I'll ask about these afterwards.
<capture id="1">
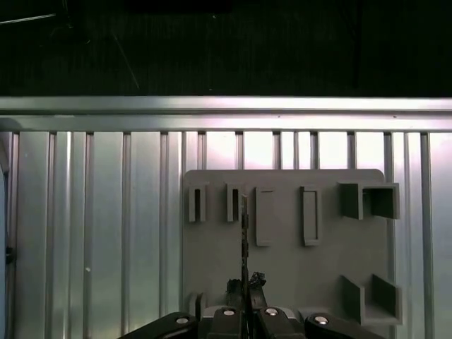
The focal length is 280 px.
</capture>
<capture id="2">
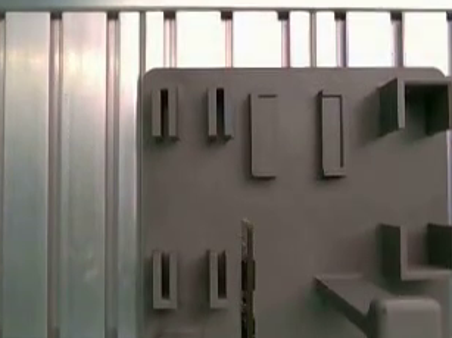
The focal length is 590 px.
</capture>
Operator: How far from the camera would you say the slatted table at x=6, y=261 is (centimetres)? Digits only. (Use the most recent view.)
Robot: 39.3
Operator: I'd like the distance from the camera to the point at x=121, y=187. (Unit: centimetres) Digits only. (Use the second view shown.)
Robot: 39.7
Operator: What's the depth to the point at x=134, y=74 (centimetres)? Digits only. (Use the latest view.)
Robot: 40.2
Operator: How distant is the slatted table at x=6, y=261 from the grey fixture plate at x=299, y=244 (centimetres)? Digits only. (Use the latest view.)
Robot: 19.9
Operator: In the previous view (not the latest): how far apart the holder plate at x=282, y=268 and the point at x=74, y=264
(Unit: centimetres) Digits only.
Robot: 21.6
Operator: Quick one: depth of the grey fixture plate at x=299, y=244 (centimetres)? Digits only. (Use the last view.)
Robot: 39.5
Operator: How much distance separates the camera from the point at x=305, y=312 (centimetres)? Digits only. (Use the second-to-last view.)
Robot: 28.0
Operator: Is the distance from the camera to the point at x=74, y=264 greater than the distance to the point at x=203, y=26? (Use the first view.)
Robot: Nope
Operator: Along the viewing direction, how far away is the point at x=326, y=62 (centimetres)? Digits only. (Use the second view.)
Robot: 40.7
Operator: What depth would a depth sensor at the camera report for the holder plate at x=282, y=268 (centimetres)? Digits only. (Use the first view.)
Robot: 28.4
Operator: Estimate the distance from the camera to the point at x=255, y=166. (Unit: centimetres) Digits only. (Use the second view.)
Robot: 38.4
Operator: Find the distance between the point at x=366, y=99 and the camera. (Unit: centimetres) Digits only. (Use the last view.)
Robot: 40.1
